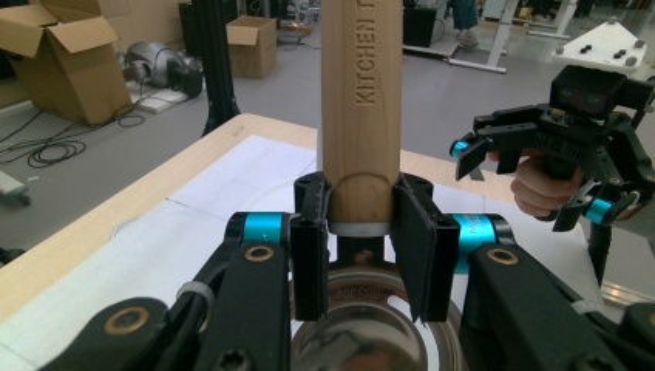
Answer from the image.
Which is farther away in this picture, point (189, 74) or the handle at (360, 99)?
Point (189, 74)

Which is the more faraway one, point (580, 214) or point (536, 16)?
Point (536, 16)

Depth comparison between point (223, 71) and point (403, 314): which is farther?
Point (223, 71)

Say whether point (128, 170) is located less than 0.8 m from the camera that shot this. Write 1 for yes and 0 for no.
0

